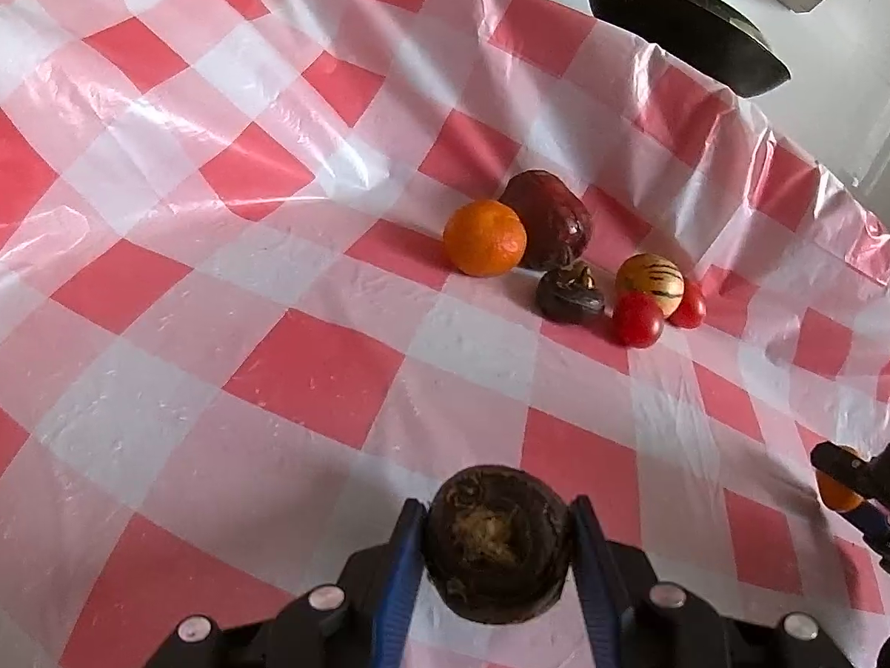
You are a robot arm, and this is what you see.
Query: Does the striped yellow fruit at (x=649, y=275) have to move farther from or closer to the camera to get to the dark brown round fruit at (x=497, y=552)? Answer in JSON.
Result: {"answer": "closer"}
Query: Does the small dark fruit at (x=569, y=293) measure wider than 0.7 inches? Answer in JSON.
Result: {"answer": true}
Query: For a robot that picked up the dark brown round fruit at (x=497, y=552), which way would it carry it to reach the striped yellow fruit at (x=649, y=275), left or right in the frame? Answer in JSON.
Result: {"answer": "right"}
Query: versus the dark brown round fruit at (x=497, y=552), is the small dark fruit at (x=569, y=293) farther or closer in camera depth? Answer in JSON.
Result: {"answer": "farther"}
